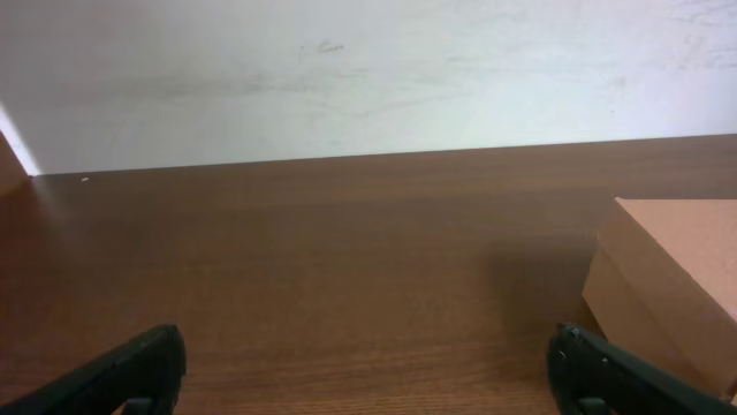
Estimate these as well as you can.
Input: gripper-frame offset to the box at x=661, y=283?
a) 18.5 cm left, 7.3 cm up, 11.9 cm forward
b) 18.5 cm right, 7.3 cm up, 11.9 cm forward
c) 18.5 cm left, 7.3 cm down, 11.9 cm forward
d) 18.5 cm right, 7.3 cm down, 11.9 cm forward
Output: d) 18.5 cm right, 7.3 cm down, 11.9 cm forward
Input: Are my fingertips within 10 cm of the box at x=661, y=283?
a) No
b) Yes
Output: a) No
